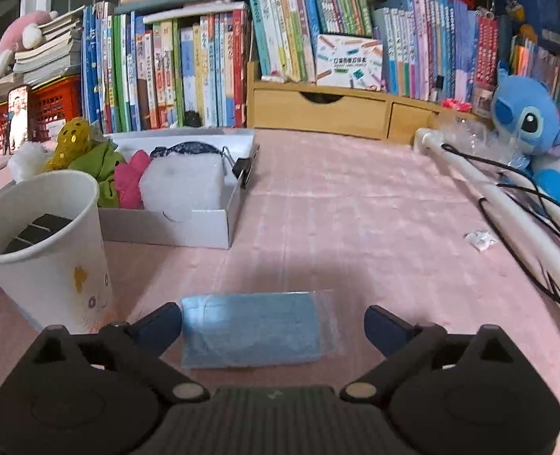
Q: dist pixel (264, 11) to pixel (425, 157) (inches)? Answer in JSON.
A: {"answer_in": 15}
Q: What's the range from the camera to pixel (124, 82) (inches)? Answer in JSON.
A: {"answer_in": 19}
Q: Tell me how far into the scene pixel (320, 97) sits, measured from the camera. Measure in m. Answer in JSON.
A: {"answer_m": 0.48}
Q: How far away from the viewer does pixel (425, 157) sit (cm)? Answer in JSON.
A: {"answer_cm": 42}
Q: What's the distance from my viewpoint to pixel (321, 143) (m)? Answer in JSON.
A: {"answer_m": 0.44}
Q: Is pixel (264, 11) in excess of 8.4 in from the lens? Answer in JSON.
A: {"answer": true}
